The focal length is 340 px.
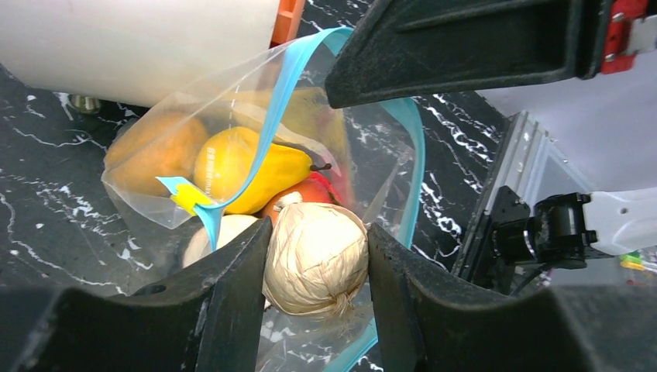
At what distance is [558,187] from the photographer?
0.623 meters

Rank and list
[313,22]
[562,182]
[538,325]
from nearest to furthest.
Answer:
1. [538,325]
2. [313,22]
3. [562,182]

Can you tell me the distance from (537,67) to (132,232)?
0.337 meters

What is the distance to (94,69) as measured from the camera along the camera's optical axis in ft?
0.735

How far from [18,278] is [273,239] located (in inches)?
10.90

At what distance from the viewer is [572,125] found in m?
0.612

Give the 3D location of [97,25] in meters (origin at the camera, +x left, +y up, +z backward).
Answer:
(0.131, 0.095, -0.193)

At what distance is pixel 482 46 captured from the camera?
11.1 cm

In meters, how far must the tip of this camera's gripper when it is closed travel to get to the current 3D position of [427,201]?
0.365

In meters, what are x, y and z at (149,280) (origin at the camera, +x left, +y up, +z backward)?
(0.162, -0.086, -0.313)

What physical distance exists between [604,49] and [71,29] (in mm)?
252

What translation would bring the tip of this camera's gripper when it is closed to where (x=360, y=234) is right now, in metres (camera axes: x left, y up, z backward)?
(-0.017, 0.001, 0.016)

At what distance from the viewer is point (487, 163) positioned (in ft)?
1.843

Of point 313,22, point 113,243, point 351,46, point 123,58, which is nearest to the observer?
point 351,46

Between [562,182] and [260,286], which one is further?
[562,182]

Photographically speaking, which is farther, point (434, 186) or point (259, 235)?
point (434, 186)

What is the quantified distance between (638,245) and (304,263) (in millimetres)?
410

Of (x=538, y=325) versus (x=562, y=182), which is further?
(x=562, y=182)

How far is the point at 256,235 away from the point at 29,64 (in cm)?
21.4

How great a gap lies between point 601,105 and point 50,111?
2.554ft

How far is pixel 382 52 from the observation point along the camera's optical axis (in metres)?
0.117

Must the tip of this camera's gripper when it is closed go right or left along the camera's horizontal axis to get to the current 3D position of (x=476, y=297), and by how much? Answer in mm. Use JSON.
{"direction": "right", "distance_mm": 34}

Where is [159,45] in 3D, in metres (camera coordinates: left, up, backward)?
(0.102, 0.090, -0.208)

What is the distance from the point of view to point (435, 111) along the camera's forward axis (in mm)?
543

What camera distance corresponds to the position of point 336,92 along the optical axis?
0.127m

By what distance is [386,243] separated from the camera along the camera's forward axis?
0.117 m

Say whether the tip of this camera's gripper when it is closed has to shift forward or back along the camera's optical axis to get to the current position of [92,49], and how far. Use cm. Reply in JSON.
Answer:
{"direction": "forward", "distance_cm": 5.8}
